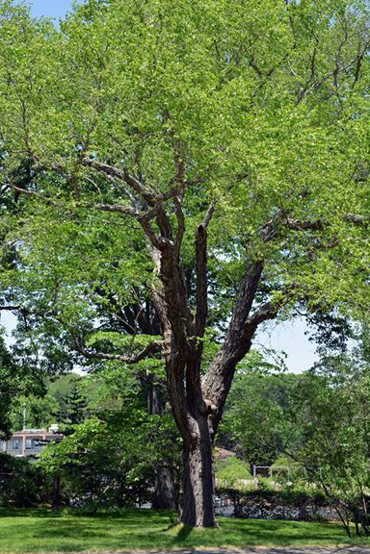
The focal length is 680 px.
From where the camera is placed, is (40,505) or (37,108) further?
(40,505)

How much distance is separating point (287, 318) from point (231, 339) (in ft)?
4.87

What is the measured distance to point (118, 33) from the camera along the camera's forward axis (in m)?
14.9

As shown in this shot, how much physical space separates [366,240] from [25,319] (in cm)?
1579

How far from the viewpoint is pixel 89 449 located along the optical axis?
892 inches

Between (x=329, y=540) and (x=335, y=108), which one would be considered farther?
(x=335, y=108)

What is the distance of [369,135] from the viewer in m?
14.8

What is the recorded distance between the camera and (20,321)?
26.6 m

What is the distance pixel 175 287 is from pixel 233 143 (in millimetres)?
3623

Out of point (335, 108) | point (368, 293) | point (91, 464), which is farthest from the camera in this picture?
point (91, 464)

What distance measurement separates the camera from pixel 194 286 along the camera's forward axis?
2871 centimetres

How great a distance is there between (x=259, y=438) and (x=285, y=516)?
354 inches

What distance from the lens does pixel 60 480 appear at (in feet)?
90.1

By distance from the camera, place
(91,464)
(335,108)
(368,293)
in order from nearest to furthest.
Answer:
(368,293)
(335,108)
(91,464)

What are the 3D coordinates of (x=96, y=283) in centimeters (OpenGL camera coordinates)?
(-211, -15, -1626)

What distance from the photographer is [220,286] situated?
25787 millimetres

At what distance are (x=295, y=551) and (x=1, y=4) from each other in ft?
55.6

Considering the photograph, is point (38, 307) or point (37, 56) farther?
point (38, 307)

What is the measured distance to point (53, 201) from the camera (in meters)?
15.6

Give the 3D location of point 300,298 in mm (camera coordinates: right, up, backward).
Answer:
(2663, -501, -15692)

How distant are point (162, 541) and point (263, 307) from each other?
6.12 m

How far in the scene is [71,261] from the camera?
1653 centimetres

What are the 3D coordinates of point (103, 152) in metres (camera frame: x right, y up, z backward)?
(-1.68, 2.58, -14.05)
